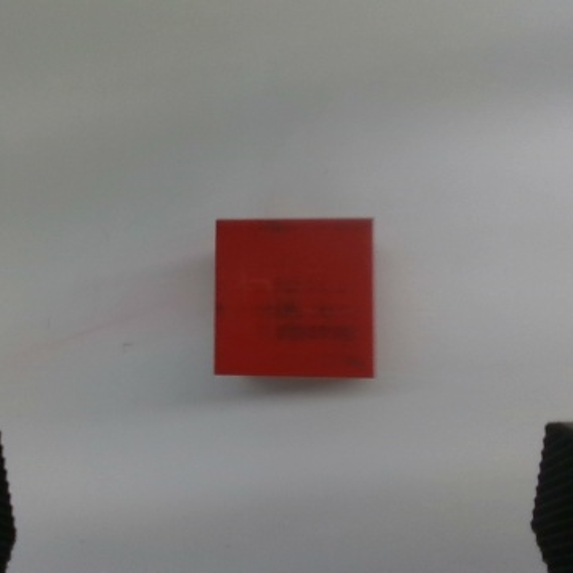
Looking down the gripper's axis, the fingertips are behind the red cube @ column 295, row 298 by 5in.
